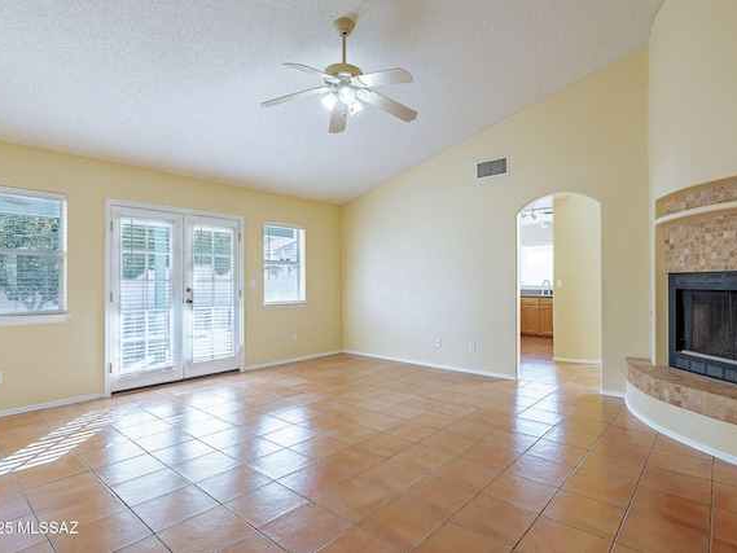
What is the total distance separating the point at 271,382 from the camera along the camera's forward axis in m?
5.09

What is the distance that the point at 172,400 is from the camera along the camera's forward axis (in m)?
4.37

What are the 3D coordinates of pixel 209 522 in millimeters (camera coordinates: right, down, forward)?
(-818, 1267, 2140)

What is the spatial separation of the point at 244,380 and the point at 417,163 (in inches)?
149

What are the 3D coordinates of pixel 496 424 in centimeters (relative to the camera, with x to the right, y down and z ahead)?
(110, 127, 350)

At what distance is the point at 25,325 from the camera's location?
4.03 m

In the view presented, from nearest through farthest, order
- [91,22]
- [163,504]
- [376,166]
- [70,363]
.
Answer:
1. [163,504]
2. [91,22]
3. [70,363]
4. [376,166]

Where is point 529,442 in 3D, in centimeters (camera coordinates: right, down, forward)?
(123, 126, 310)

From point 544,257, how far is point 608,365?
588 centimetres

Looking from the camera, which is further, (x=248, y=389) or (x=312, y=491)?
(x=248, y=389)

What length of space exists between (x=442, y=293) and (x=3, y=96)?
489cm

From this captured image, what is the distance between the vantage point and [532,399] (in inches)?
166

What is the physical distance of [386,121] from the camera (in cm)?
464

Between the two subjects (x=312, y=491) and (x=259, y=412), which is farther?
(x=259, y=412)

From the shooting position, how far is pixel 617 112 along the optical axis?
422cm

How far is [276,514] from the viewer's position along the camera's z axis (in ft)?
7.22

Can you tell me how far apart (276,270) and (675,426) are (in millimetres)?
5061

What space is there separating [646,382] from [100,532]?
3956mm

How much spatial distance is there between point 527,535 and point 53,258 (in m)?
4.75

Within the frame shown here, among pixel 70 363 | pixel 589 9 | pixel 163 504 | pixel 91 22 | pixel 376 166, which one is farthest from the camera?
pixel 376 166

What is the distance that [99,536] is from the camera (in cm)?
204

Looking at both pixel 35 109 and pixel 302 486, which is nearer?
pixel 302 486

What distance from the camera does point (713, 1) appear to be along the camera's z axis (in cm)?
286
